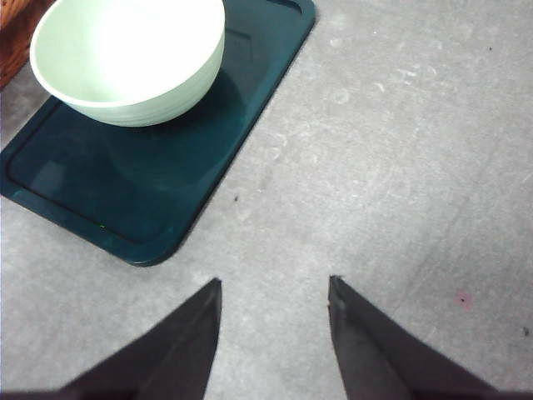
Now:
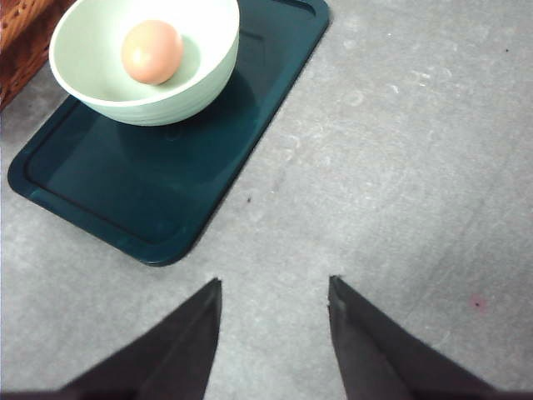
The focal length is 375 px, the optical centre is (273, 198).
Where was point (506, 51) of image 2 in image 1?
[490, 49]
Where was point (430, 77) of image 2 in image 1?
[416, 75]
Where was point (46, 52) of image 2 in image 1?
[27, 50]
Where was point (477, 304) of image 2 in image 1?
[462, 300]
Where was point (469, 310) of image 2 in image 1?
[454, 306]
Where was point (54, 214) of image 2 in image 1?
[37, 215]
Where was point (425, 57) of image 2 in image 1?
[411, 55]
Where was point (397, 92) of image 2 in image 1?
[383, 90]
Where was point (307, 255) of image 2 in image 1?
[295, 253]
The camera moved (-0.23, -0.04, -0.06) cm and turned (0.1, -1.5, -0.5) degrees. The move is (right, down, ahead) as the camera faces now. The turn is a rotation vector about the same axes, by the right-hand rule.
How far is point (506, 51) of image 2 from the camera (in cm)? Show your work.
Same point in image 1: (490, 49)
Lens distortion: small
Corrected for the turn = (490, 49) rotated by (-0.1, 1.5, 0.5) degrees = (504, 49)
Shift in x = 504 − 506 = -2 px, too small to triangulate
Estimated depth ≈ 30.4 cm
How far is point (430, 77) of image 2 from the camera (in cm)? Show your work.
Same point in image 1: (416, 75)
Lens distortion: small
Corrected for the turn = (416, 75) rotated by (-0.1, 1.5, 0.5) degrees = (428, 76)
Shift in x = 428 − 430 = -2 px, too small to triangulate
Estimated depth ≈ 29.9 cm
